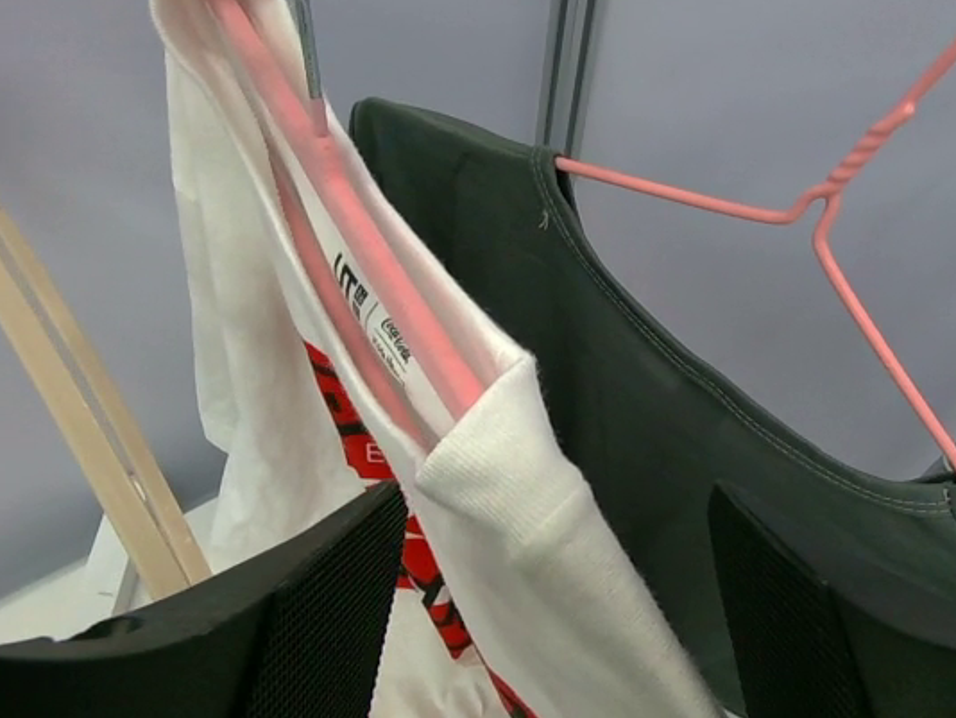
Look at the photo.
Distance between end-effector fingertips and the t-shirt near (654, 425)?
a) 3.9 centimetres b) 6.2 centimetres c) 14.9 centimetres d) 9.6 centimetres
c) 14.9 centimetres
